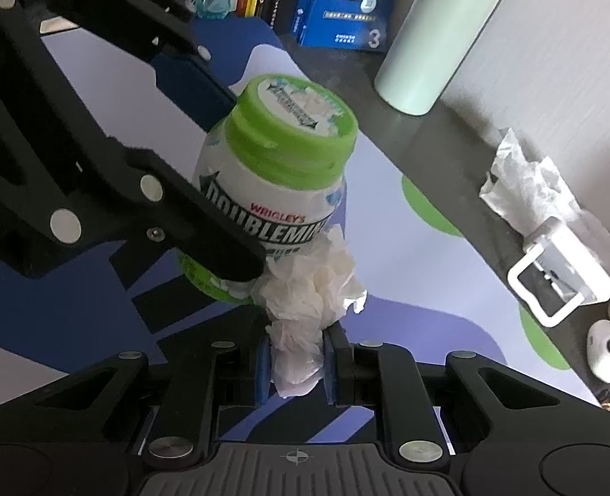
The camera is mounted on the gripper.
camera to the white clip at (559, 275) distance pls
273 mm
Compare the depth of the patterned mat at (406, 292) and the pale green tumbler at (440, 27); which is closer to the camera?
the patterned mat
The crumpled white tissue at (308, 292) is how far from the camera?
132 mm
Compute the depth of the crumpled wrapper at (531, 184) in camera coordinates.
313 mm
